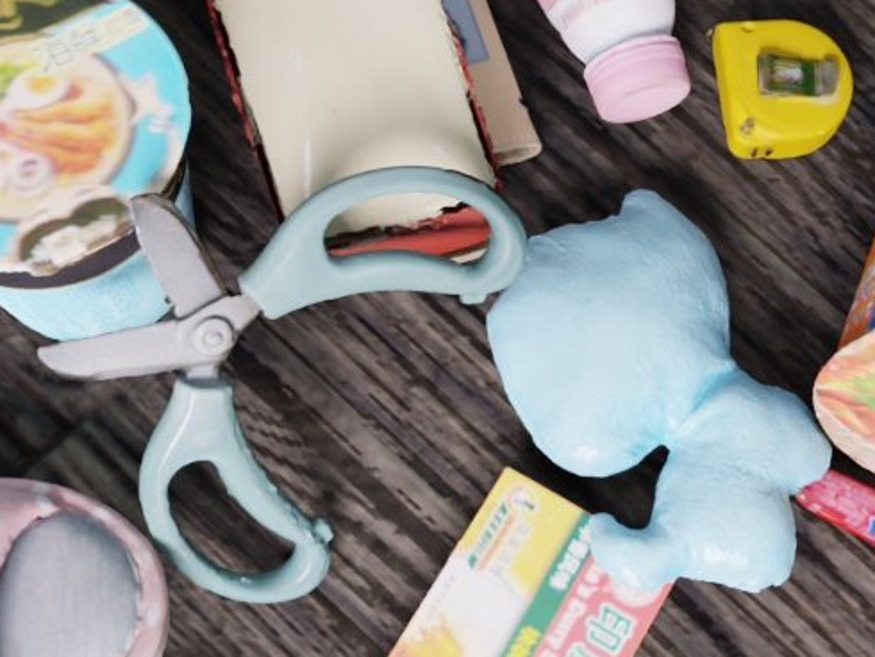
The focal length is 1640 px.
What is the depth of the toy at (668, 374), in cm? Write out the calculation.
Edges: (561, 226), (761, 592)
Physical span across the view ≈ 15.9 cm
Span in the image = √((761 − 561)² + (592 − 226)²) = 417 px
Distance from the camera = focal length × physical span ÷ span in the image = 1640 × 15.9 ÷ 417 = 62.5 cm
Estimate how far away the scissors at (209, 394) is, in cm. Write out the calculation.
Edges: (458, 172), (196, 585)
Physical span across the view ≈ 17.2 cm
Span in the image = √((458 − 196)² + (585 − 172)²) = 489 px
Distance from the camera = focal length × physical span ÷ span in the image = 1640 × 17.2 ÷ 489 = 57.7 cm
